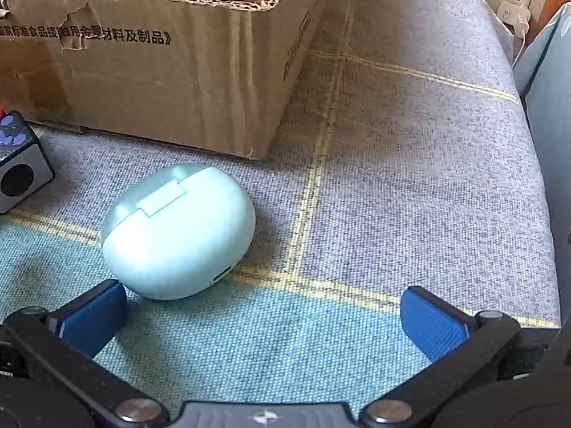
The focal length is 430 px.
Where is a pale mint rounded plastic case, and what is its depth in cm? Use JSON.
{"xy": [180, 237], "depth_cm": 14.2}
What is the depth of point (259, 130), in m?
0.17
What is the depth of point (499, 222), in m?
0.17
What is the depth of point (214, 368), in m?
0.14
